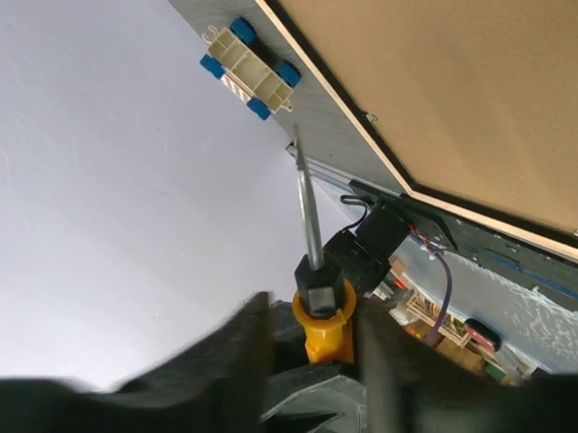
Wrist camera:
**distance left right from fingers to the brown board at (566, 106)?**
12.5 centimetres to the right to line up with the brown board.

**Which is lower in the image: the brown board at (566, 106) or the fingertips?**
The fingertips are lower in the image.

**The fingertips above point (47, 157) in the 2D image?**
No.

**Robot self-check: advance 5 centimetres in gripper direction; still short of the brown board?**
yes

